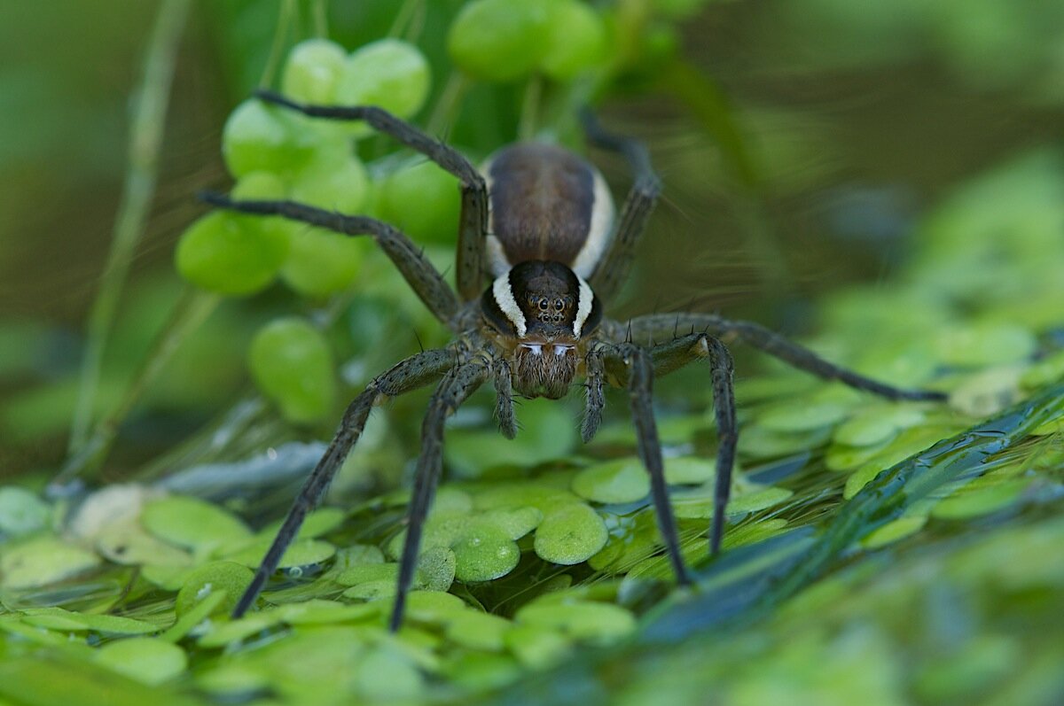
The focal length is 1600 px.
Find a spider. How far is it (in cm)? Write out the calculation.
Pixel: (533, 319)
Endpoints: (203, 197), (937, 399)
Apparent size = √((937 - 203)² + (399 - 197)²) = 761 px
Actual size ≈ 4.2 cm
Distance = focal length · actual size / apparent size = 1600 · 4.2 / 761 = 8.8 cm
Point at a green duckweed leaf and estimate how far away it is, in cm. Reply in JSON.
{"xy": [86, 622], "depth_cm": 6.7}
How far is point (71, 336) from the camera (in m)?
0.103
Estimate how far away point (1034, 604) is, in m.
0.058
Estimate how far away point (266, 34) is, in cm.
9.1
